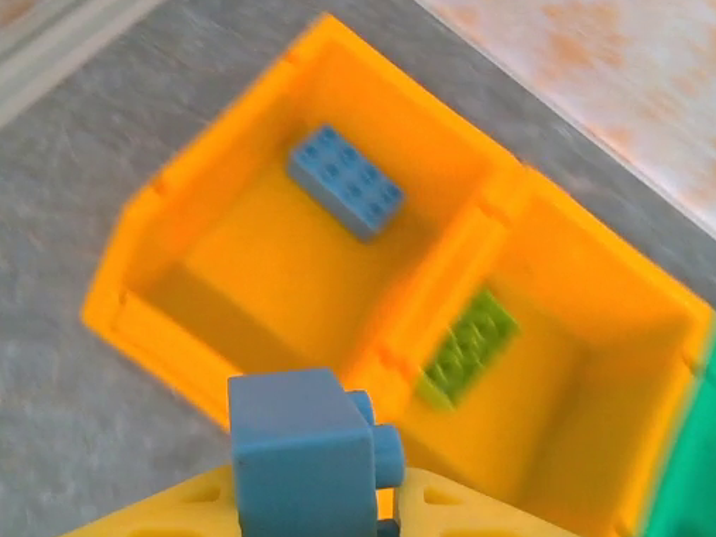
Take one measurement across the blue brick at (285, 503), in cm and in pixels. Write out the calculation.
Actual size ~ 1.8 cm
Edge pixels: (236, 506), (374, 498)
Size in pixels = sqrt((374 - 236)**2 + (506 - 498)**2) = 138 px
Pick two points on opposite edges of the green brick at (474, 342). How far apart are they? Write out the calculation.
Actual size ~ 6.7 cm
Edge pixels: (431, 403), (501, 305)
Size in pixels = sqrt((501 - 431)**2 + (403 - 305)**2) = 120 px
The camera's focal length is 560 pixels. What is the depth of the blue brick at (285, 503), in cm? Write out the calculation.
Distance = focal length * actual size / size in pixels = 560 * 1.8 / 138 = 7.3 cm
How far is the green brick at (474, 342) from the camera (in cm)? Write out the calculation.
Distance = focal length * actual size / size in pixels = 560 * 6.7 / 120 = 31.3 cm
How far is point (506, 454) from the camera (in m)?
0.302
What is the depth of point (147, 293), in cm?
28.0
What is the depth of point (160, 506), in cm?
7.6
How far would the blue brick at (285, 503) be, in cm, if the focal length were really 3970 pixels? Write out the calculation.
Distance = focal length * actual size / size in pixels = 3970 * 1.8 / 138 = 51.8 cm
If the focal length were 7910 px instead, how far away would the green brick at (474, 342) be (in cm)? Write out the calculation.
Distance = focal length * actual size / size in pixels = 7910 * 6.7 / 120 = 441.6 cm
